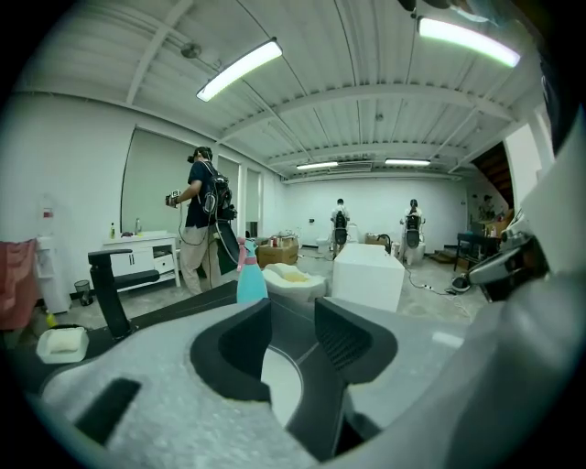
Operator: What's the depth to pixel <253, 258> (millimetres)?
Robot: 327 mm
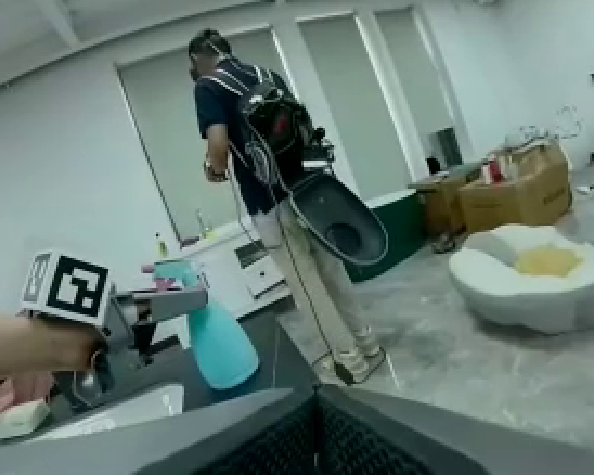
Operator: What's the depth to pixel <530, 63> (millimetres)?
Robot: 3540 mm
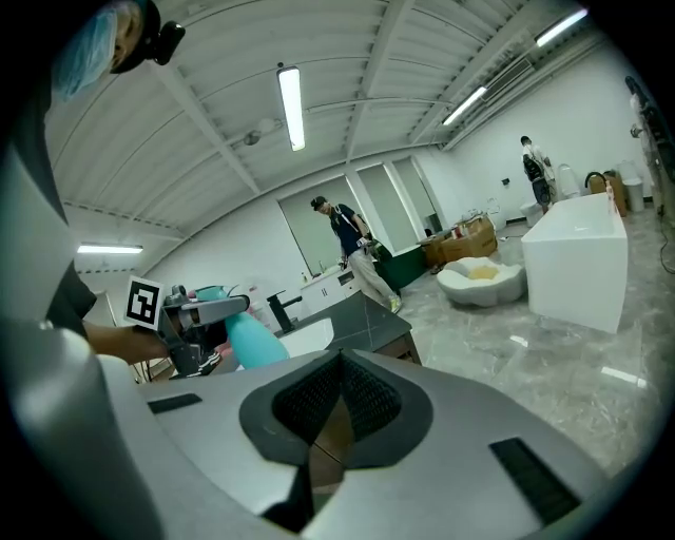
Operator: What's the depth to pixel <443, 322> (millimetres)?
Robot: 1341 mm
